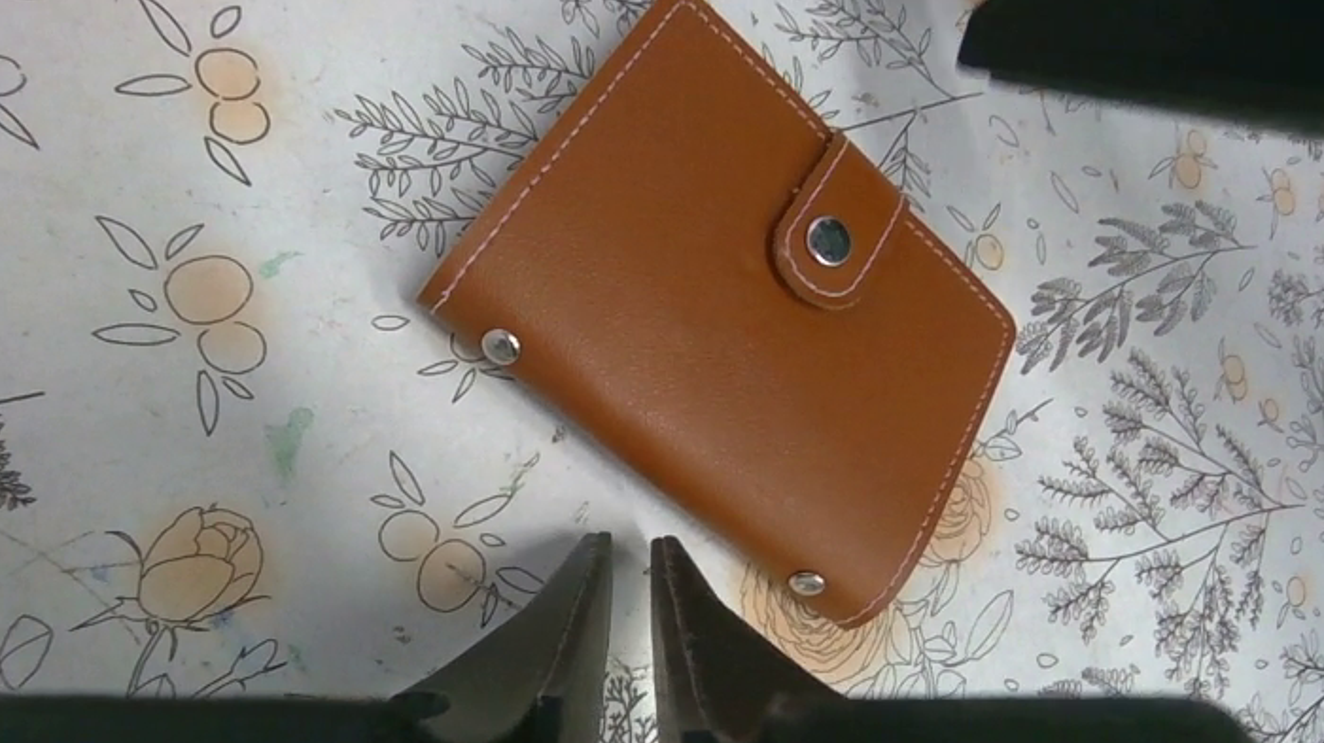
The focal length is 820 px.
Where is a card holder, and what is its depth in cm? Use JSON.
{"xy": [717, 301], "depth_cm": 14.8}
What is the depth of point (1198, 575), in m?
0.22
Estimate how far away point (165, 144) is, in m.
0.13
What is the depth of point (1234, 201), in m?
0.24
